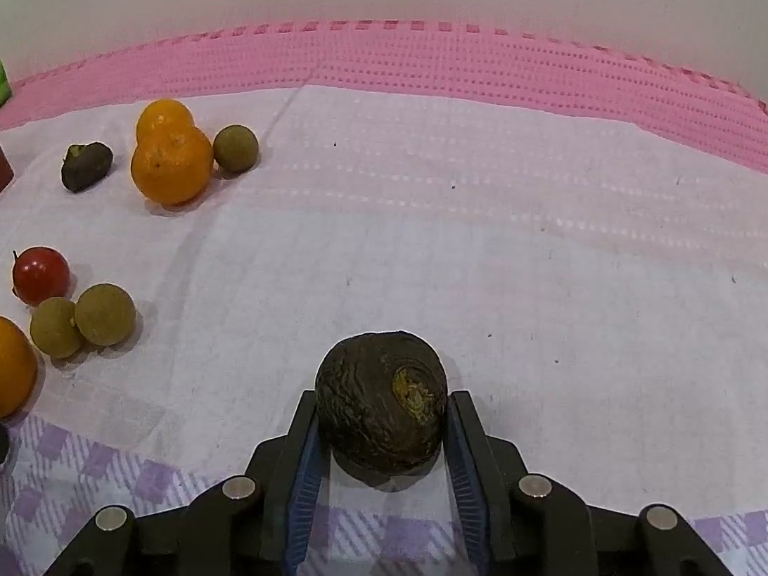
> To slide the red tomato near x=41, y=273 away from the centre of the photo, which side of it should you push on, right or left?
right
> If this photo were flipped top-to-bottom, would the dark fruit near x=381, y=384 appear to the right or left of the brown-green fruit near x=104, y=311?
right
> Swinging the camera left or right would put the brown-green fruit near x=104, y=311 farther from the centre of view. Which is it?
right
> To tow the red tomato near x=41, y=273 over to the dark fruit near x=381, y=384, which way should the robot drag it, right or left?
right
